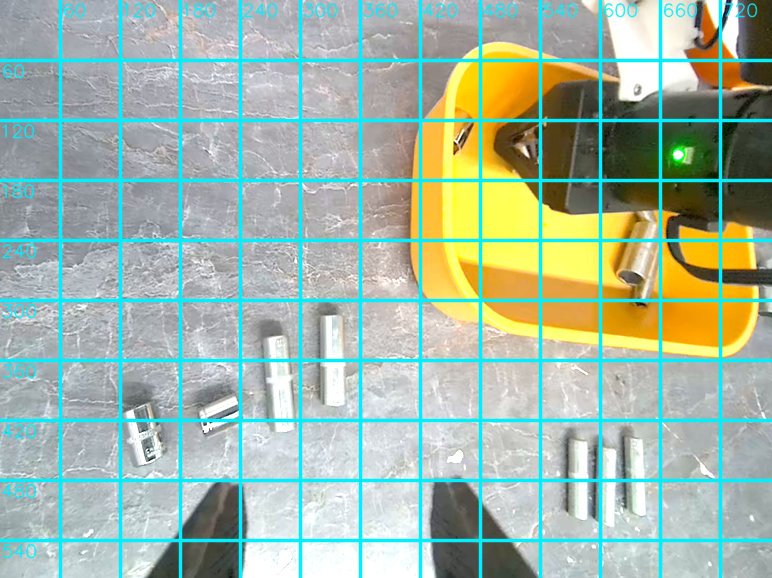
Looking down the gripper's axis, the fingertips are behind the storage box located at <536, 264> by 22.7 centimetres.
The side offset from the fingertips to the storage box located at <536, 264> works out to 14.6 centimetres to the right.
